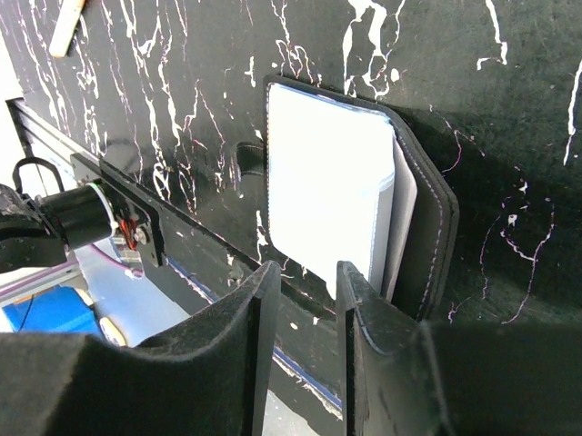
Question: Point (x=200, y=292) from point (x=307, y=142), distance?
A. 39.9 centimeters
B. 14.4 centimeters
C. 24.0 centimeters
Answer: C

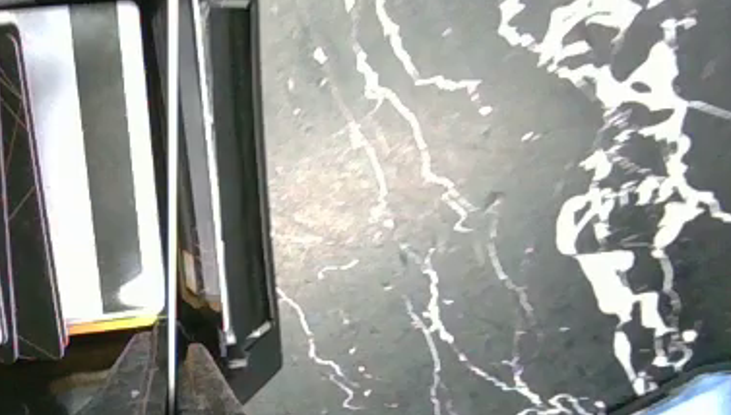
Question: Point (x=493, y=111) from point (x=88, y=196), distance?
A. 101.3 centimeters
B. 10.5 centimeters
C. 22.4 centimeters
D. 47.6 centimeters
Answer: B

